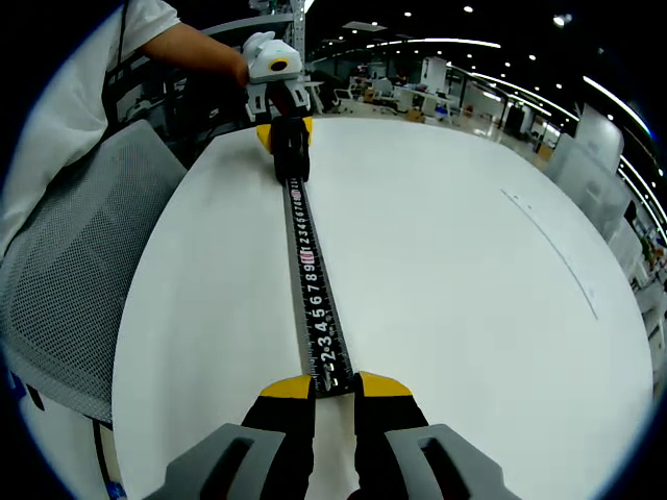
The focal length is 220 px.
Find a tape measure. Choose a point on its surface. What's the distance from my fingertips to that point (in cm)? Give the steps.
Where the fingertips would meet: pixel (343, 364), depth ≈ 12.5 cm
Tape measure: pixel (329, 367), depth ≈ 11.2 cm
Forward = object depth − fingertip depth = 11.2 − 12.5 = -1.3 cm
Right of the fingertips ≈ -0.8 cm
Down from the fingertips ≈ -0.5 cm
Straight-line distance = √(forward² + right² + down²) = √((-1.3)² + (-0.8)² + (-0.5)²) = 1.6 cm
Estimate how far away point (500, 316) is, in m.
0.149
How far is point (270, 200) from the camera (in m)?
0.251
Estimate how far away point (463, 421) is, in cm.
10.1
